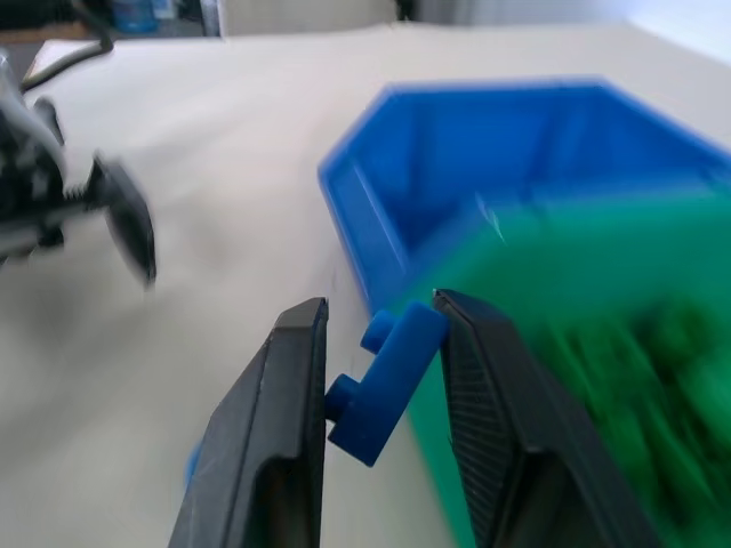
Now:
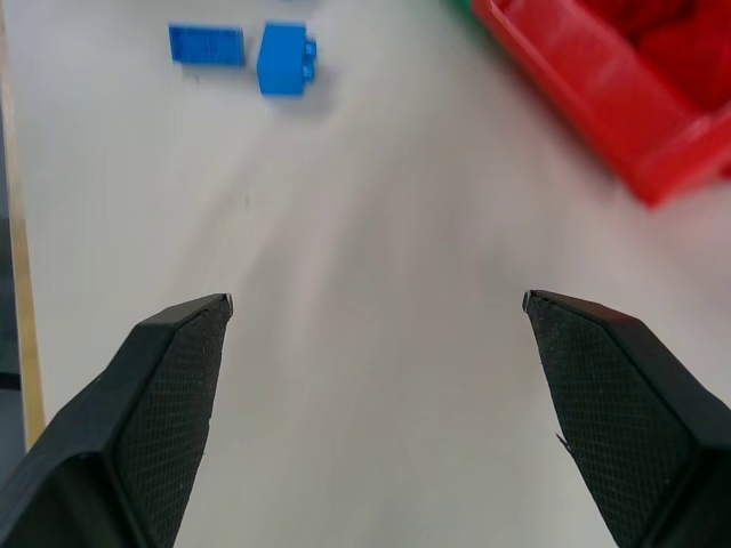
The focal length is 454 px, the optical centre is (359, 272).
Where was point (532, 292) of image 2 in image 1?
on the gripper
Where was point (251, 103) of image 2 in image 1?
out of view
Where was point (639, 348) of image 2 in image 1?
on the gripper
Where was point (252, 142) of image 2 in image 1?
out of view
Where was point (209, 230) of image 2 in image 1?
out of view
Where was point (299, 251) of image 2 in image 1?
out of view
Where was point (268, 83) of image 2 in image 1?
out of view
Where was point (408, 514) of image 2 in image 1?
out of view
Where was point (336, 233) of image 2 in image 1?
out of view
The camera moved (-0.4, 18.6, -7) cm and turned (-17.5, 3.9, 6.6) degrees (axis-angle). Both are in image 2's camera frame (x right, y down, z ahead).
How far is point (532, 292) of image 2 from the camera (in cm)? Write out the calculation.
Match in image 1: it moves with the camera, so can't triangulate
Estimated depth ≈ 10.5 cm
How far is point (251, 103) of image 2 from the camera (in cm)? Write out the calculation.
Match in image 1: out of view, so can't triangulate
Estimated depth ≈ 21.4 cm
